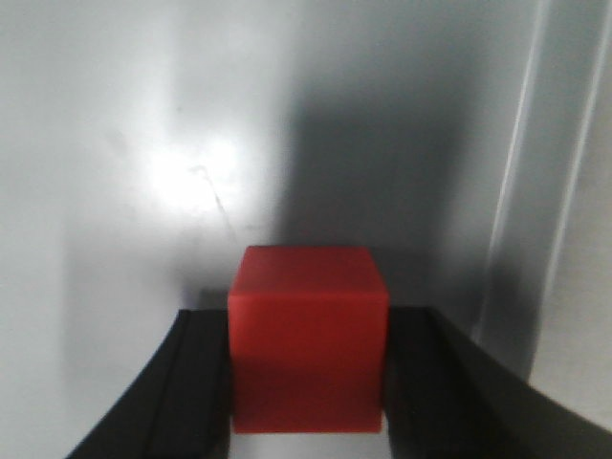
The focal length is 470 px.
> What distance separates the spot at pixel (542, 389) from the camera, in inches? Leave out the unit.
5.6
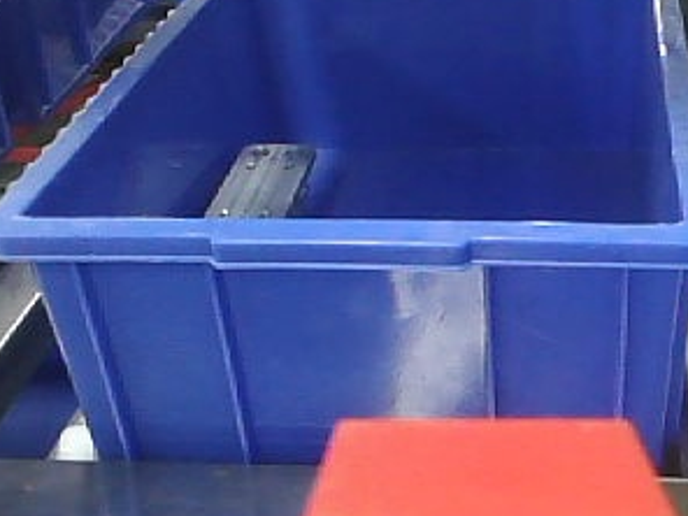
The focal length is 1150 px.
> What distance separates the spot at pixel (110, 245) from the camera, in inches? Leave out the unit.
21.6
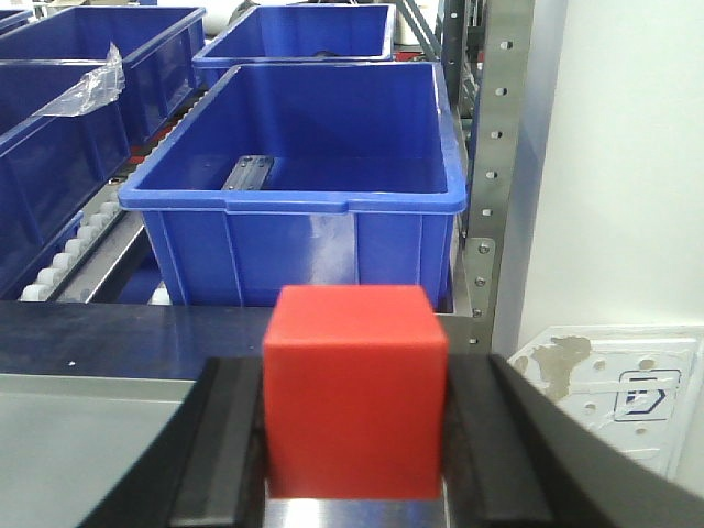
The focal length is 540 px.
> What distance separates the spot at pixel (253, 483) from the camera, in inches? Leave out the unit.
3.3
